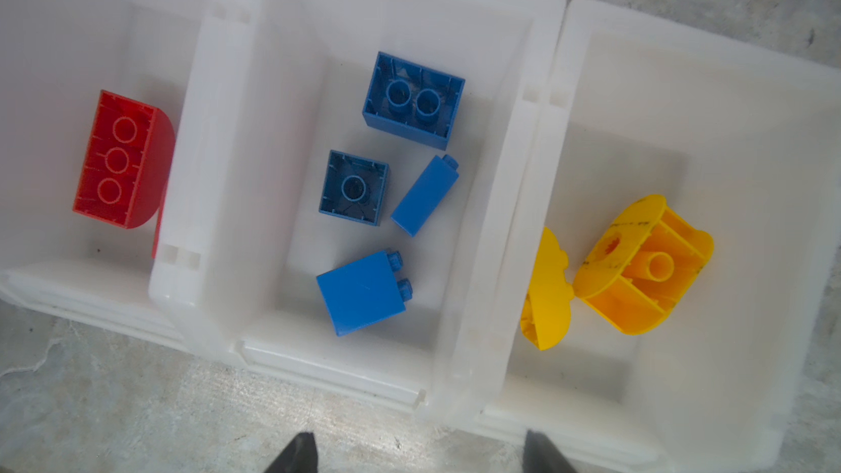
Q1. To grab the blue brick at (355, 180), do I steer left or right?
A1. left

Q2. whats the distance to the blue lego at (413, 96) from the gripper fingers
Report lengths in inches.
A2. 6.4

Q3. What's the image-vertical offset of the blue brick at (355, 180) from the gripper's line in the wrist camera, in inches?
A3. up 1.5

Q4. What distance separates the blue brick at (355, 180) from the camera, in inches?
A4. 7.3

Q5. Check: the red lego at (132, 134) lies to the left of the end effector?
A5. yes

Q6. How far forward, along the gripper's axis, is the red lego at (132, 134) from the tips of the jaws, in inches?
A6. 5.5

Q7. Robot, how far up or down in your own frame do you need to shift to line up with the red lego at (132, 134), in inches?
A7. up 2.3

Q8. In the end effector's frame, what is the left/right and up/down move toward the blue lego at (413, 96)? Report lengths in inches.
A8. left 0.1; up 3.0

